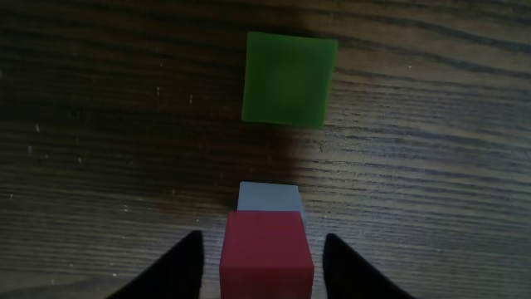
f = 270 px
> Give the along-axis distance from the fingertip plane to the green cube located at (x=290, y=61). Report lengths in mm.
11 millimeters
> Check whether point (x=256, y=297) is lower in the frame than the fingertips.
yes
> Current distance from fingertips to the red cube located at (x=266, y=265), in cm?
3 centimeters
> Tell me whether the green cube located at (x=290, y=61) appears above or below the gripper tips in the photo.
above
